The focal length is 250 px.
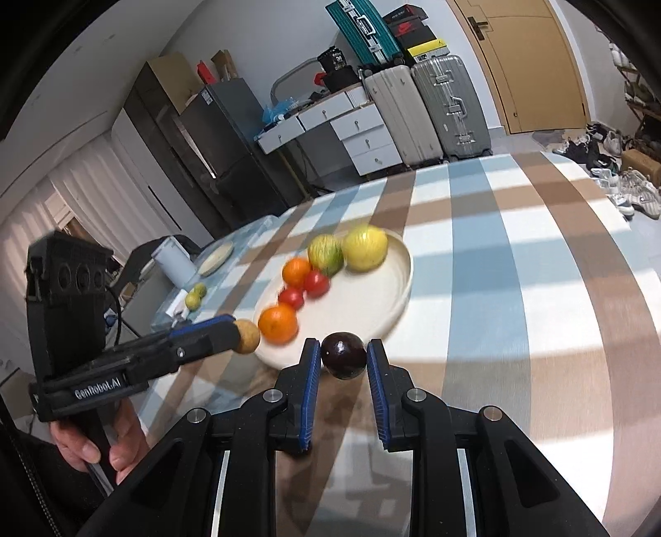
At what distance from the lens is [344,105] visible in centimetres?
152.8

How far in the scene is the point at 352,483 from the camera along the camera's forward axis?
0.140m

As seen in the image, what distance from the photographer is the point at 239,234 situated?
1.169 metres

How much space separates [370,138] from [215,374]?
1.879m

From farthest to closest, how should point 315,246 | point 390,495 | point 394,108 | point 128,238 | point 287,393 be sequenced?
1. point 128,238
2. point 394,108
3. point 315,246
4. point 390,495
5. point 287,393

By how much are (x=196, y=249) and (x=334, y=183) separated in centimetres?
147.9

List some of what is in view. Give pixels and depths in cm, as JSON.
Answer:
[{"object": "dark fruit", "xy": [344, 355], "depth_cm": 12.4}]

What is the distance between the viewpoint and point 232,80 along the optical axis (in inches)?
69.22

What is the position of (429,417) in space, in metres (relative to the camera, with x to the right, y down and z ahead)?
(0.026, 0.039, 0.065)

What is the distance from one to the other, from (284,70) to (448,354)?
109.74 inches

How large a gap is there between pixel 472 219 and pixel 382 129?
1.687 metres

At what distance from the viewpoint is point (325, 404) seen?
0.201 m

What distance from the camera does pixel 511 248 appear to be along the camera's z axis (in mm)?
220

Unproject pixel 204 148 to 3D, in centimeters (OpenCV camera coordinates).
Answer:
(-144.0, -143.6, 207.4)

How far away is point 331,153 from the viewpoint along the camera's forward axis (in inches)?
92.02

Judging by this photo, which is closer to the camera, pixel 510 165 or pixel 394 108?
pixel 510 165

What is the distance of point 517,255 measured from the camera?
210mm

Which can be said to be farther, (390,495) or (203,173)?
(203,173)
